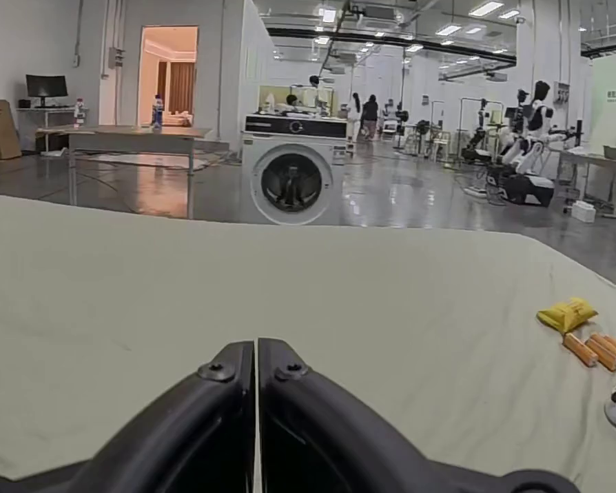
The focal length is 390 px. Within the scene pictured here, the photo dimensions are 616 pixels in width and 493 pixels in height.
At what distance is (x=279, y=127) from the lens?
2.058 meters

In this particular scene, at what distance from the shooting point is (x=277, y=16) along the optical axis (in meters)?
7.682

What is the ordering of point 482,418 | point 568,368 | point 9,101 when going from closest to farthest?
point 482,418, point 568,368, point 9,101

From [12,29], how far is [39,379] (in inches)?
248.96

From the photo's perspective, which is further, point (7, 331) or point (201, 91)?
point (201, 91)

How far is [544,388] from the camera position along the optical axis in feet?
1.495

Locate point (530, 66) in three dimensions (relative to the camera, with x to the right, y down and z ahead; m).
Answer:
(4.024, -2.931, 5.703)

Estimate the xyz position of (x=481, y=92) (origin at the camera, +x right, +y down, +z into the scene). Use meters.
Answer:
(3.811, -3.123, 7.441)

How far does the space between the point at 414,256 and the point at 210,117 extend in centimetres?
644.8

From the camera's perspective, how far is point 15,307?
0.489m

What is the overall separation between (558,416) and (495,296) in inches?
13.66

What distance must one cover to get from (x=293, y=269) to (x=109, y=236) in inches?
17.36

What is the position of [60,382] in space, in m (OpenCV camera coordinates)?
(-0.280, 0.172, 0.385)

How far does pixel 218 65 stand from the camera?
6.281 metres

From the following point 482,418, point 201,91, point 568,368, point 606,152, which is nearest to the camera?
point 482,418

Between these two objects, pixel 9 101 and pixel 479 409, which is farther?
pixel 9 101

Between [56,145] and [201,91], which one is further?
[201,91]

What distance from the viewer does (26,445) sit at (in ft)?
0.952

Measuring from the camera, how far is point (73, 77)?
18.101ft

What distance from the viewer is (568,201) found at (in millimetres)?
4656

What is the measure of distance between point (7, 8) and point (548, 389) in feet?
22.015

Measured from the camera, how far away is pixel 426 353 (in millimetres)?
543

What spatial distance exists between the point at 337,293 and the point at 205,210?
8.764 ft
